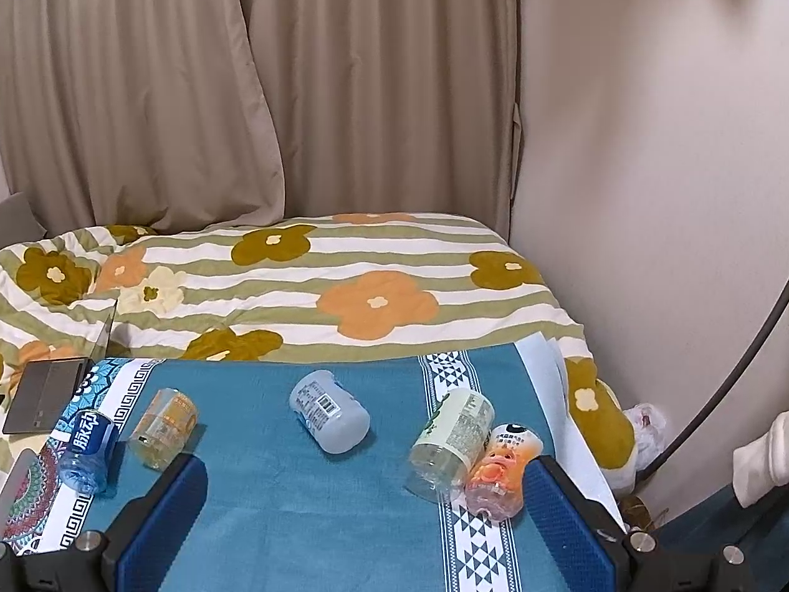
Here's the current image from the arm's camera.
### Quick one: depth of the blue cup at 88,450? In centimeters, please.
About 33.9 cm

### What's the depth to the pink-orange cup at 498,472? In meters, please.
About 0.318 m

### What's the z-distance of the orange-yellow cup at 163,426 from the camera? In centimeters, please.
About 37.2 cm

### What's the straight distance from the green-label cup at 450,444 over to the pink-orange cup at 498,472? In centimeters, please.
About 5.2 cm

